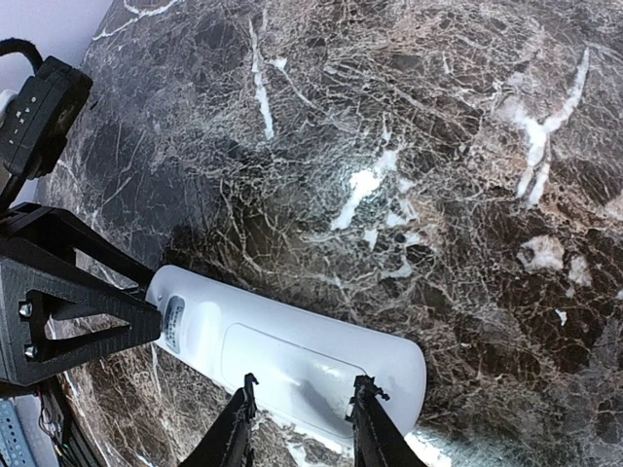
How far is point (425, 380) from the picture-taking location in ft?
0.34

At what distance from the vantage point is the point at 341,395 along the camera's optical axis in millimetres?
99

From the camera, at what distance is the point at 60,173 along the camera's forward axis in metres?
0.30

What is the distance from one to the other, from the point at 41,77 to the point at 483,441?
0.23m

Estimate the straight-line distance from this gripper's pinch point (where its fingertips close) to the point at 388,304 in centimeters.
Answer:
4.7

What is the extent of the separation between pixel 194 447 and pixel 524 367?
17.6 cm

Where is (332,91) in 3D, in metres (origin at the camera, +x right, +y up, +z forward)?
(0.013, 0.062, 0.136)

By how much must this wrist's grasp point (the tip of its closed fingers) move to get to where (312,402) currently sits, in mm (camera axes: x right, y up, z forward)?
(3, -5, 10)

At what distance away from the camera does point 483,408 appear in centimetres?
9.5

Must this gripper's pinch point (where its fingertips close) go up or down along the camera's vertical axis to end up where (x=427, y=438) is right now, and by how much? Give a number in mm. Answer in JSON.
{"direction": "down", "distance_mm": 25}

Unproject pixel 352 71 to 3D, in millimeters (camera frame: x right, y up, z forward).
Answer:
(22, 71, 132)

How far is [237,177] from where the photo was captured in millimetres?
159

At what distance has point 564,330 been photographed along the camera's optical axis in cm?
8.4

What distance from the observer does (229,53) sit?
17.3 centimetres

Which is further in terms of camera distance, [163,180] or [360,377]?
[163,180]

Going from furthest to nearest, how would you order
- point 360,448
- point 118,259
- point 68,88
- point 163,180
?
point 163,180, point 118,259, point 68,88, point 360,448

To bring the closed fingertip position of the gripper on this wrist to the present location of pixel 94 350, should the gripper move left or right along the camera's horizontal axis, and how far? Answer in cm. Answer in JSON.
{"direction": "left", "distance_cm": 9.5}

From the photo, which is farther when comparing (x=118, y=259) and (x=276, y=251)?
(x=118, y=259)

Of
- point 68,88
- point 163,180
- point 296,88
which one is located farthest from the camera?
point 163,180

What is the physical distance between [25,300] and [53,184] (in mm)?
289

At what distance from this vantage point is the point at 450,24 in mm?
111

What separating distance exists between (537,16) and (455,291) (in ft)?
0.39

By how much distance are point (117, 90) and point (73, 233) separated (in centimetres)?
15.7

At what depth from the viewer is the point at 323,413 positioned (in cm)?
10.1

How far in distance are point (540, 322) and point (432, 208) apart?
5.6 centimetres

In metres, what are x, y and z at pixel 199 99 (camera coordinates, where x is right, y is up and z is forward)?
(-0.061, 0.080, 0.181)

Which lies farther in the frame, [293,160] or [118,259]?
[118,259]
